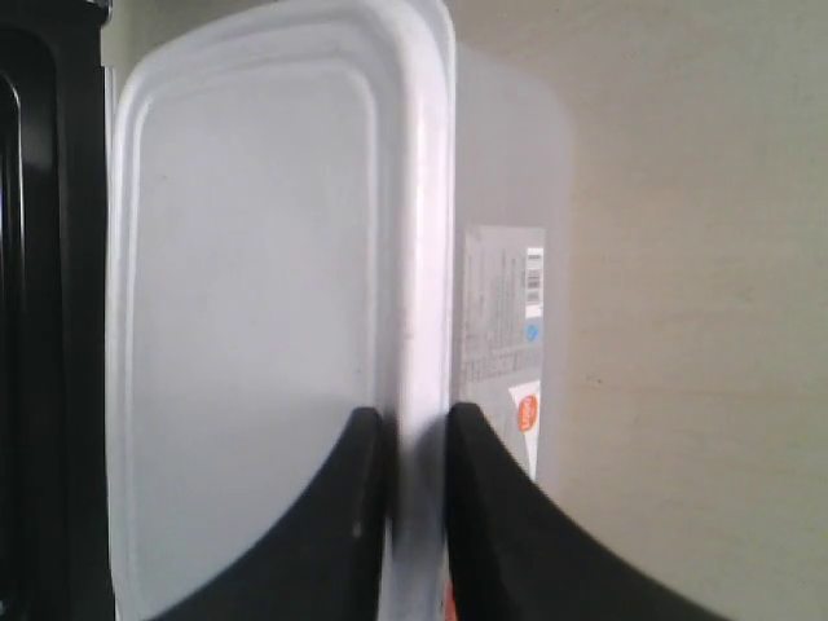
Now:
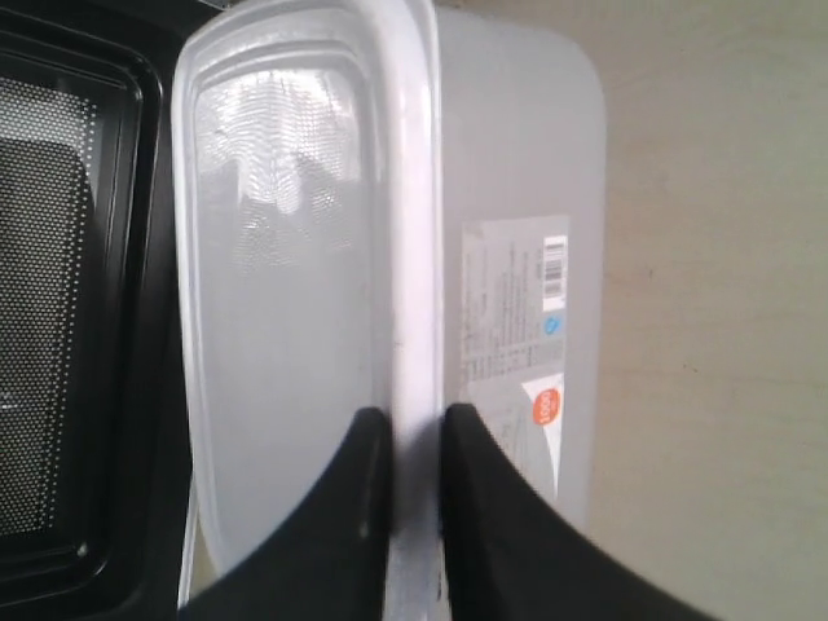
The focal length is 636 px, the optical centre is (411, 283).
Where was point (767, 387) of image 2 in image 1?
[663, 385]
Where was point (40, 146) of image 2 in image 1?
out of view
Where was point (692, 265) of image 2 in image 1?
[575, 248]
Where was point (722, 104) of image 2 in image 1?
[593, 53]
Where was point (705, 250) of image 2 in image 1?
[587, 229]
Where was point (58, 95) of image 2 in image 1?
out of view
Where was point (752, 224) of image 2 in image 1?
[634, 195]
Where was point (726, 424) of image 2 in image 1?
[623, 429]
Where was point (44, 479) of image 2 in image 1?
out of view
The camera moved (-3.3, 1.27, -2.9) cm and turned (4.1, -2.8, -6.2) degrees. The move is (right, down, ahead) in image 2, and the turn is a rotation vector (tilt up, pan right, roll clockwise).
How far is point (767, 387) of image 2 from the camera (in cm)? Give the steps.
Same point in image 1: (663, 385)
Lens distortion: small
Without the rotation = (663, 385) rotated by (-4.1, 2.8, 6.2) degrees = (688, 464)
Disparity in x = 688 - 767 = -79 px
Pixels from centre = 688 - 411 = 277 px
Depth = (focal length * move right - pixels from centre * move ahead) / disparity = (636 * (-3.3) - 277 * (-2.9)) / (-79) = (-2098.8 - (-803.3)) / (-79) = -1295.5 / (-79) = 16.4 cm
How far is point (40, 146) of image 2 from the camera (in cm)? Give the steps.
Same point in image 1: out of view, so can't triangulate
Estimated depth: about 31.5 cm
